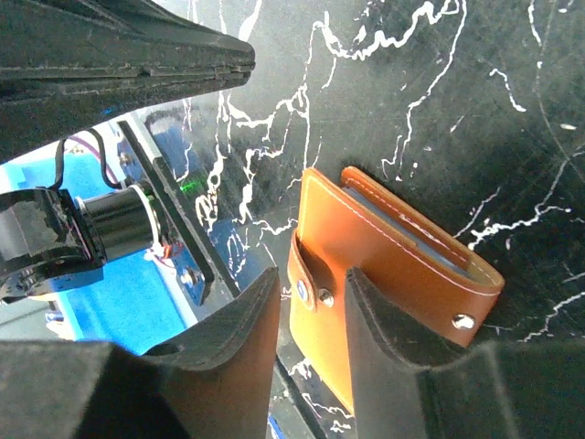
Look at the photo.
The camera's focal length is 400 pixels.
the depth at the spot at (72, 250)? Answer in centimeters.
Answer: 32.2
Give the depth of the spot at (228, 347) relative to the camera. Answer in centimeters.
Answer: 7.4
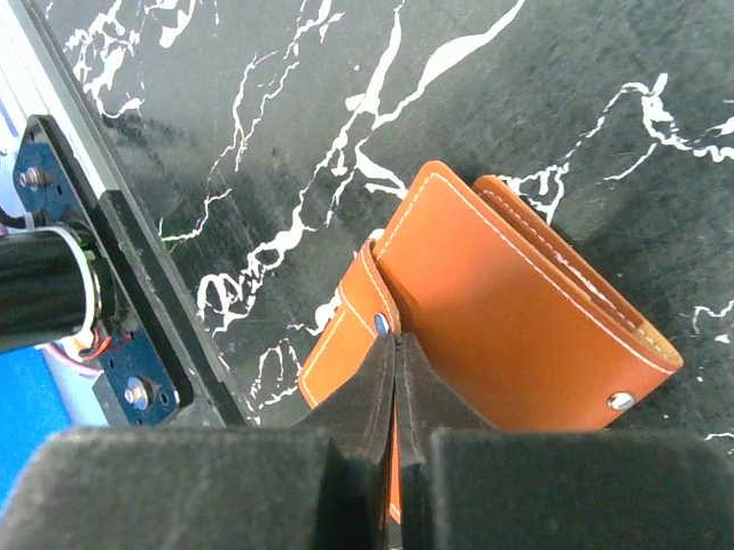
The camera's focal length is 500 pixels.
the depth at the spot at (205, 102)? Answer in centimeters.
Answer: 21.2
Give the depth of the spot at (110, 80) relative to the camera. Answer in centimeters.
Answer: 25.6
